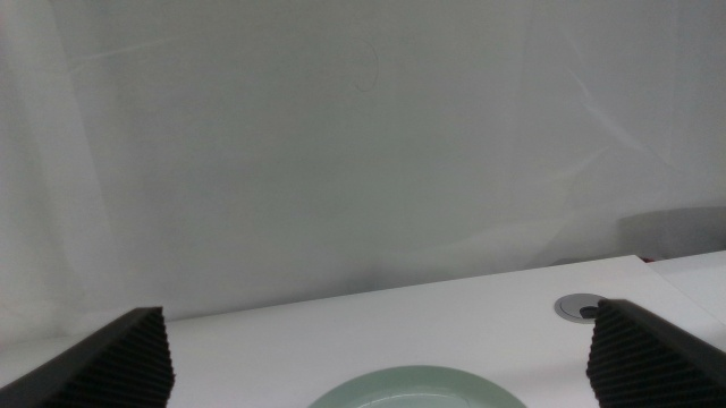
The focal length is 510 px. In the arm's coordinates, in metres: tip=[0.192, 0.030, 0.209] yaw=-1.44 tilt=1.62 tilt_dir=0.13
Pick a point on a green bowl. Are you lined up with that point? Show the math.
Green bowl: pixel (420, 392)
Spot straight below the gripper: below the image
Error right in the image ≈ 0.021 m
Error up in the image ≈ 0.247 m
Image right, in the arm's axes = (cos(yaw), sin(yaw)) = (cos(-1.44), sin(-1.44)) = (0.130, -0.991)
Image up, in the arm's axes = (-sin(yaw), cos(yaw)) = (0.991, 0.130)
Move = error right * image right + error up * image up = 0.021 * (0.130, -0.991) + 0.247 * (0.991, 0.130) = (0.248, 0.011) m
New position = tip + move = (0.192, 0.030) + (0.248, 0.011) = (0.440, 0.041) m
Length of the move = sqrt(0.248^2 + 0.011^2) = 0.248 m
Lined up (within 0.02 m)? 0.248 >= 0.02, so no
